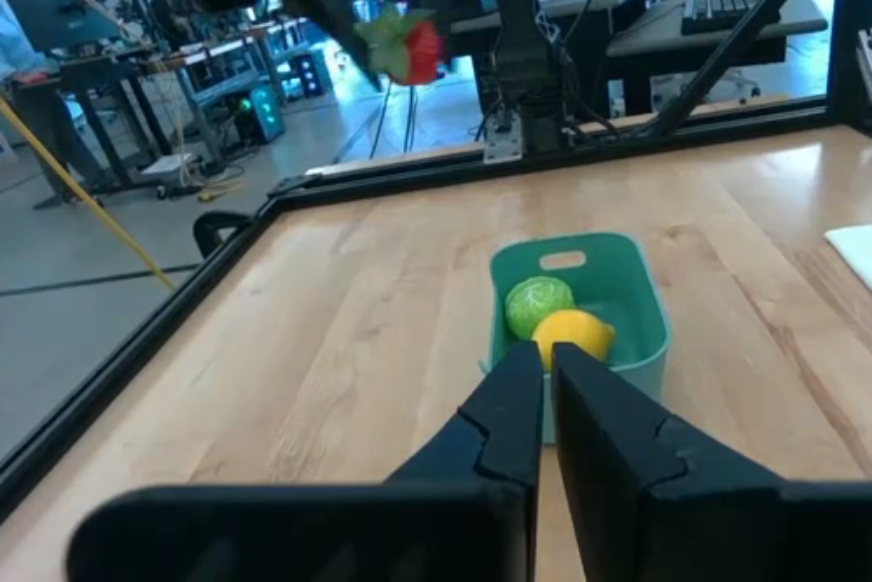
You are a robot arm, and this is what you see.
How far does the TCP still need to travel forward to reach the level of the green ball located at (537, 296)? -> 25.5 centimetres in the pointing direction.
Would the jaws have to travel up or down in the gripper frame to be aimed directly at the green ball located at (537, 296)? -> In the end effector's frame, the vertical direction toward the green ball located at (537, 296) is down.
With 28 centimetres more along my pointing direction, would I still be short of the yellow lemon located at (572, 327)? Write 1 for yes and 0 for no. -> 0
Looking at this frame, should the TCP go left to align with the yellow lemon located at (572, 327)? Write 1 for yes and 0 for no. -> 0
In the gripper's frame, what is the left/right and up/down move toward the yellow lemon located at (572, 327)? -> Move the gripper 3.5 centimetres right and 9.5 centimetres down.
